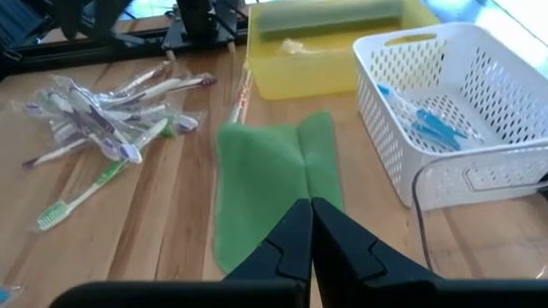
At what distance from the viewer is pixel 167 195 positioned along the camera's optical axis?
13.77 inches

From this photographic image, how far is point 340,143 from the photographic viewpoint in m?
0.370

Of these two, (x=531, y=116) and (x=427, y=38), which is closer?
(x=531, y=116)

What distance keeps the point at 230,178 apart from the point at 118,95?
217mm

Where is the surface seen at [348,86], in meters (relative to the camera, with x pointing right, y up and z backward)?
(0.098, 0.088, -0.427)

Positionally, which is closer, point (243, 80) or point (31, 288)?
point (31, 288)

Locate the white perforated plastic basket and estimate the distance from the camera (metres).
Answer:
(479, 103), 0.363 metres

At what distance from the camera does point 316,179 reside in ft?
0.993

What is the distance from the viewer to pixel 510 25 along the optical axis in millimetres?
2075

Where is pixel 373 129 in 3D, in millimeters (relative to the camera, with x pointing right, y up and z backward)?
(106, 26, -344)

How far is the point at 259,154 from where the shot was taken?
13.41 inches

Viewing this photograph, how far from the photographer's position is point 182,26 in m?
0.593

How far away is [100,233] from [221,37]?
1.193 feet

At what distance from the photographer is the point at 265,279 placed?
58mm

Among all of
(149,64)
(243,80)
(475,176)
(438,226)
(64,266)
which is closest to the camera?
(475,176)

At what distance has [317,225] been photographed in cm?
8.5

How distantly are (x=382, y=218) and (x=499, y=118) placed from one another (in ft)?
0.558

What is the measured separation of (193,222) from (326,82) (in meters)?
0.239
